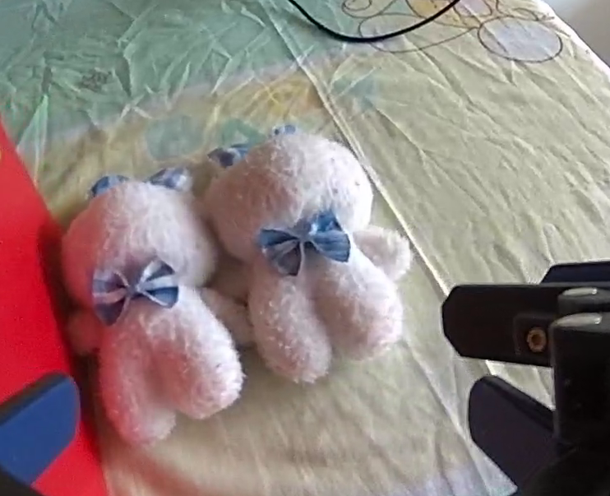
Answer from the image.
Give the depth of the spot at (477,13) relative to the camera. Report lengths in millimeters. roughly 461 millimeters
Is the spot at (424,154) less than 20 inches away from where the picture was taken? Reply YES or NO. YES
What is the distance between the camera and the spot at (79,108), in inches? roughly 17.3 inches
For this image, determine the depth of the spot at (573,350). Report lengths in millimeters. roughly 83 millimeters
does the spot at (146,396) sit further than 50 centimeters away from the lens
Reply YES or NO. NO
